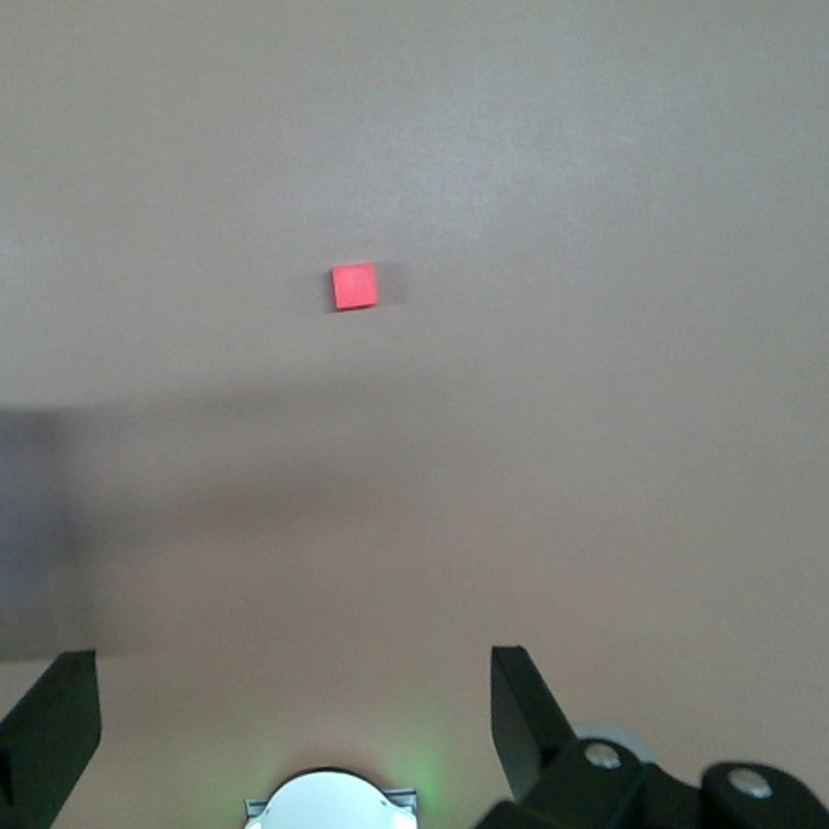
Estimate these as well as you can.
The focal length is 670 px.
The side of the gripper that the small red cube is on is the right.
In the wrist camera image, pointing straight at the small red cube requires the gripper to move up.
In camera coordinates, the small red cube has a depth of 57 cm.
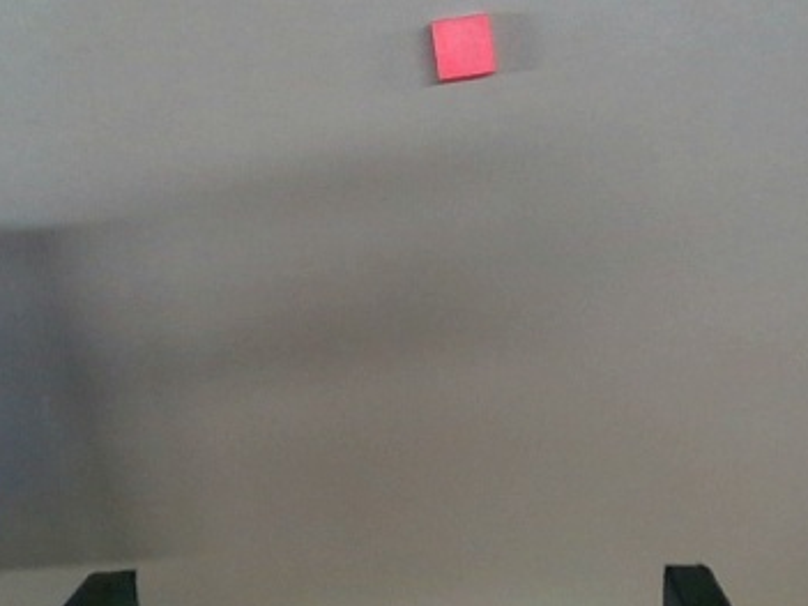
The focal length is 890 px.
The side of the gripper that the small red cube is on is the right.
In the wrist camera image, pointing straight at the small red cube requires the gripper to move up.
In camera coordinates, the small red cube has a depth of 53 cm.
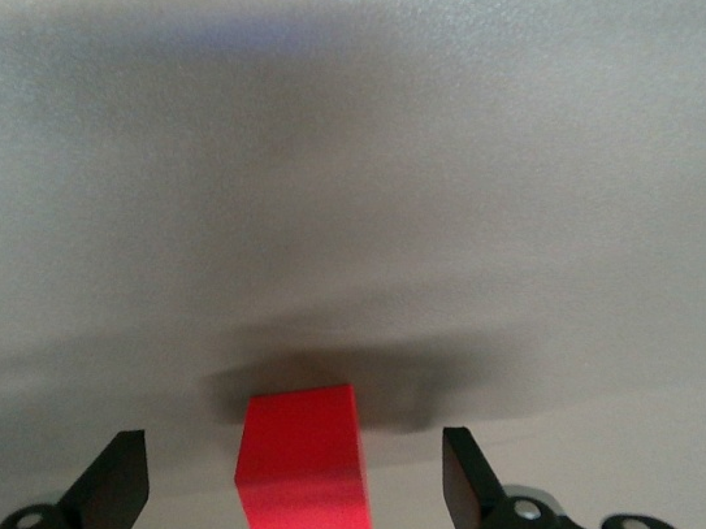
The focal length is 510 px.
In camera coordinates, the red cube has a depth of 13 cm.
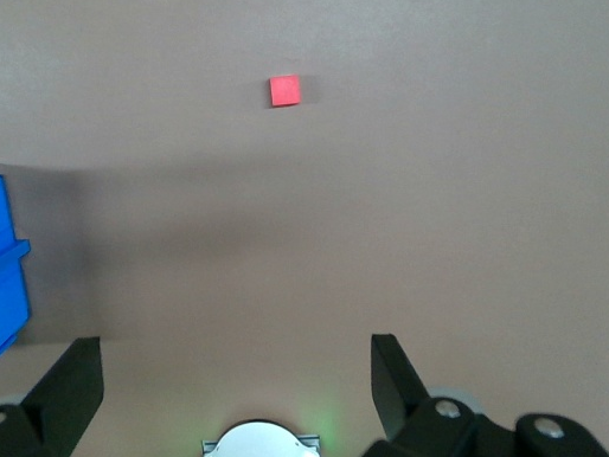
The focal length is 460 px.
In camera coordinates, the small red cube has a depth of 57 cm.
